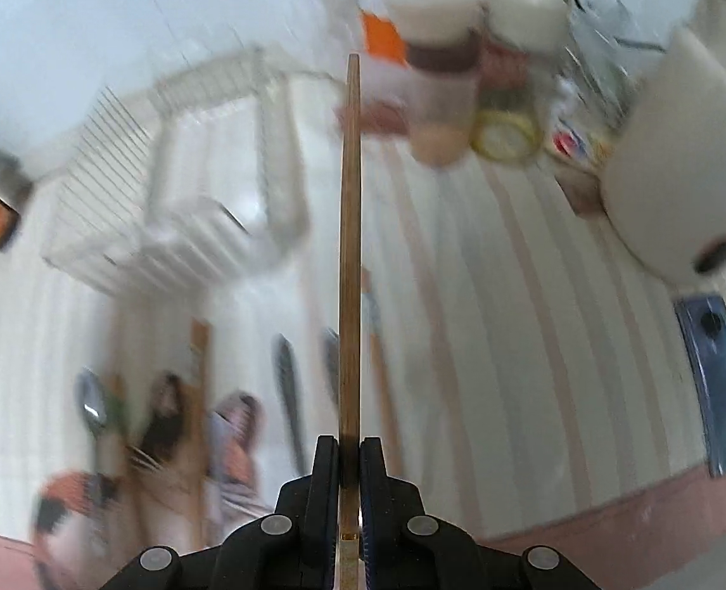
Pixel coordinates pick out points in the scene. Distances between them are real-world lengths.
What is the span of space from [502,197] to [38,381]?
0.464 metres

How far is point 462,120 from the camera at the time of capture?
10.89 inches

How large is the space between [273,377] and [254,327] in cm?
4.1

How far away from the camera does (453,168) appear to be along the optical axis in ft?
1.039

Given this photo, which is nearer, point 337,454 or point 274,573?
point 274,573

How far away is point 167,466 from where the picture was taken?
0.785 ft

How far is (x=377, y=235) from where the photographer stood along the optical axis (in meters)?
0.296

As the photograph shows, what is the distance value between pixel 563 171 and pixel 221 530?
0.400 meters

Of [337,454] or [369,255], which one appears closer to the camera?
[337,454]

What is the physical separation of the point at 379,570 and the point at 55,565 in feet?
1.197

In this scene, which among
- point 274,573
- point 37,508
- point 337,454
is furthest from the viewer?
point 37,508

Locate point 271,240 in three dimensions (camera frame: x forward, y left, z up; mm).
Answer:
(254, 60, 37)

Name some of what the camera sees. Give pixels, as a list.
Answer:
- white appliance (718, 159)
- blue phone (721, 387)
- white wire rack (173, 197)

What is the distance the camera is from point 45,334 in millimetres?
300

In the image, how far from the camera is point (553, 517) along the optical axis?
203 millimetres

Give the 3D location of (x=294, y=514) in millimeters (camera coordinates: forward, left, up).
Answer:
(78, 16, -50)

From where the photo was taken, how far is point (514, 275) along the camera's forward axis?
0.899ft

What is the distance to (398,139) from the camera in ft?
1.103
